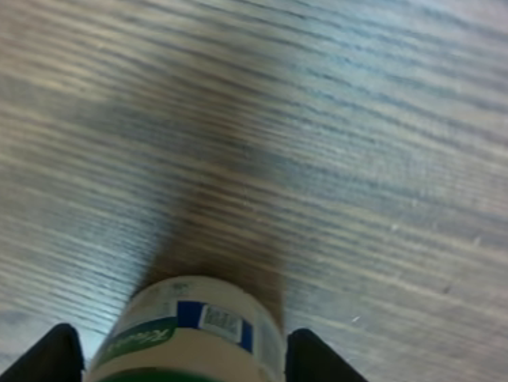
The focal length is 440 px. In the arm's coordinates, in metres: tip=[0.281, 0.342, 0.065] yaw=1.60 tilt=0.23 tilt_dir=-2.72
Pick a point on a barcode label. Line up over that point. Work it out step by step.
Barcode label: pixel (219, 321)
Where the gripper would land: (214, 240)
Error right in the image ≈ 0.004 m
Error up in the image ≈ -0.011 m
Image right, in the arm's axes = (cos(yaw), sin(yaw)) = (cos(1.60), sin(1.60)) = (-0.029, 1.000)
Image up, in the arm's axes = (-sin(yaw), cos(yaw)) = (-1.000, -0.029)
Move = error right · image right + error up · image up = 0.004 · (-0.029, 1.000) + (-0.011) · (-1.000, -0.029) = (0.011, 0.004) m
Target = tip + move = (0.281, 0.342) + (0.011, 0.004) = (0.292, 0.346) m
Distance to move = √(0.011² + 0.004²) = 0.012 m
Already lined up (within 0.02 m)? 0.012 < 0.02, so yes
